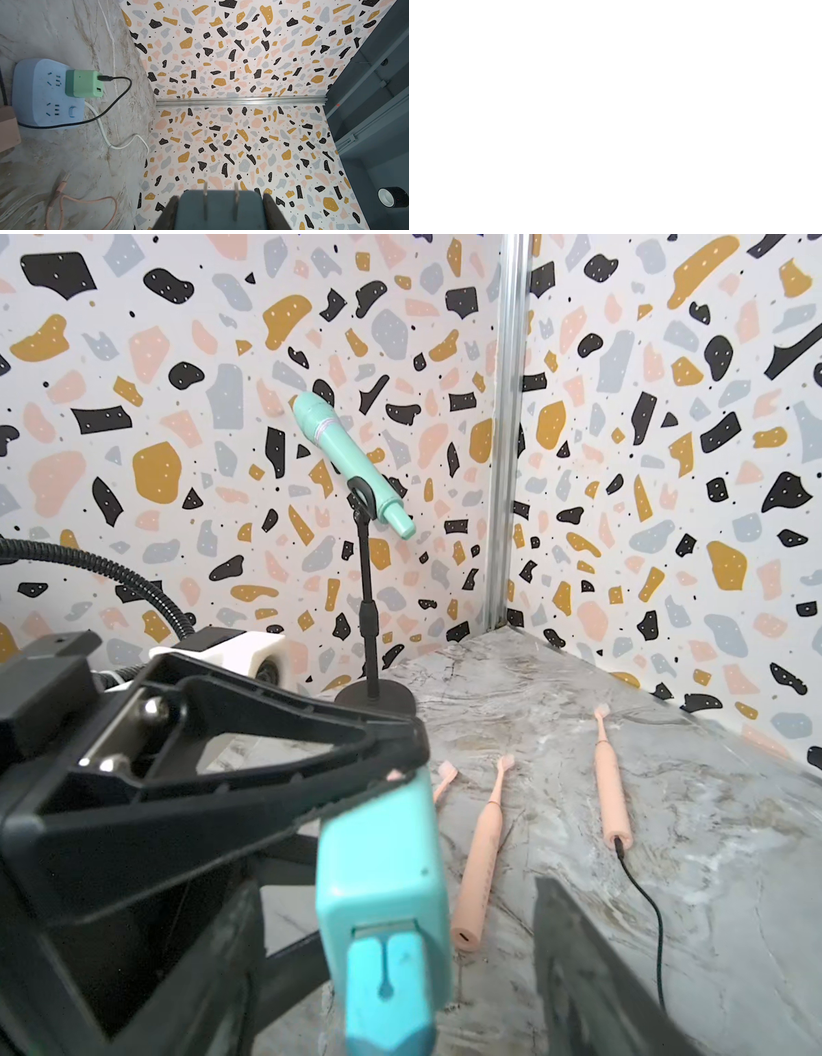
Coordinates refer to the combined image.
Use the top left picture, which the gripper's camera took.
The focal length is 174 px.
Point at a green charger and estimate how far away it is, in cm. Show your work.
Pixel: (84, 83)
Opposite edges: (84, 97), (85, 70)
Size in pixels = sqrt((85 - 84)**2 + (97 - 70)**2) = 27 px
Actual size ~ 4.2 cm
Distance = focal length * actual size / size in pixels = 174 * 4.2 / 27 = 27.1 cm
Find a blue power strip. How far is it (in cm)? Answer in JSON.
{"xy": [38, 95], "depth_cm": 23.7}
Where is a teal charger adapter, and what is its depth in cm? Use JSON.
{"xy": [221, 224], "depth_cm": 7.4}
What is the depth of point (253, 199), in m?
0.08
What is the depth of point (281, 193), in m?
0.78
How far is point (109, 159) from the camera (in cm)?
45.3
